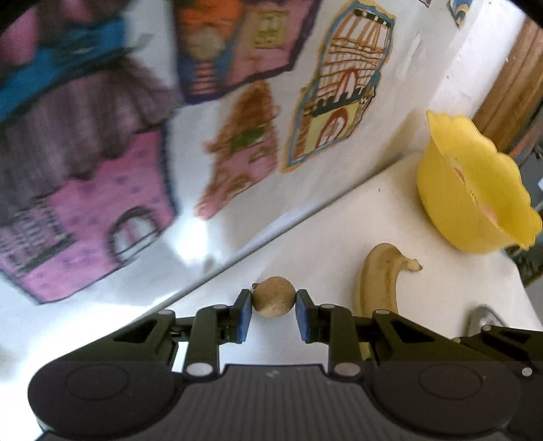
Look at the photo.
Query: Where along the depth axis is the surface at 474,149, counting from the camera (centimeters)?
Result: 27.8cm
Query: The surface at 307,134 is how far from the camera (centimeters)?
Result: 12.6cm
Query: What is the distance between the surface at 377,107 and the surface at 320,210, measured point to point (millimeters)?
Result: 113mm
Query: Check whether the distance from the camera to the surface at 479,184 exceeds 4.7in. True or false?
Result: true
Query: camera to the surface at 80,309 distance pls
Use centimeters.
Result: 8.3cm
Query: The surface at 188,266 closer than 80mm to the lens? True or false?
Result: false
